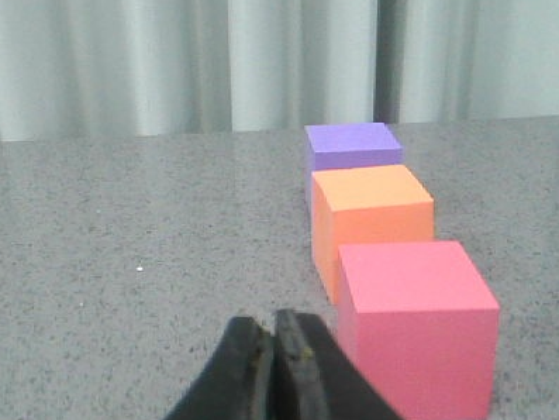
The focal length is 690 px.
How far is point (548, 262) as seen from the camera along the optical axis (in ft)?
1.458

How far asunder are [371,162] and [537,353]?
17.2 cm

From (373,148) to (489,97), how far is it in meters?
0.327

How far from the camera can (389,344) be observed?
0.294m

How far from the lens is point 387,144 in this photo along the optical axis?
1.575 ft

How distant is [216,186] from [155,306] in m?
0.183

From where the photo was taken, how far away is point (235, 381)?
0.095 metres

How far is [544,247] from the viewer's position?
462 mm

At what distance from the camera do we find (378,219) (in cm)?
38.2

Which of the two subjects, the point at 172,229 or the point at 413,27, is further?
the point at 413,27

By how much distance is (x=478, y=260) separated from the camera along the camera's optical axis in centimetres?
45.0

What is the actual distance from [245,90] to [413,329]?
445mm

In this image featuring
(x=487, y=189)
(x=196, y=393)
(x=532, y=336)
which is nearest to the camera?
(x=196, y=393)

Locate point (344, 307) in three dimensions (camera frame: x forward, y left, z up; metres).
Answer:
(0.328, -0.031, -0.046)

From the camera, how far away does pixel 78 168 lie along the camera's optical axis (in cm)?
61.8

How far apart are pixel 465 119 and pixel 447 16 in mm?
108

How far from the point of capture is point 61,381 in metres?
0.345

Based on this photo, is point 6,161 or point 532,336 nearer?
point 532,336

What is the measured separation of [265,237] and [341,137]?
9.0cm

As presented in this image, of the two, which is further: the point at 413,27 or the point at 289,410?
the point at 413,27

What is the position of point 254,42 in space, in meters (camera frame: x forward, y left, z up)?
(0.673, 0.025, 0.163)

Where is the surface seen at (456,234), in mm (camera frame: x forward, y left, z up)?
(482, -123, -17)

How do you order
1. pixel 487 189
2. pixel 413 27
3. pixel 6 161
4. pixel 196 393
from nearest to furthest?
pixel 196 393, pixel 487 189, pixel 6 161, pixel 413 27
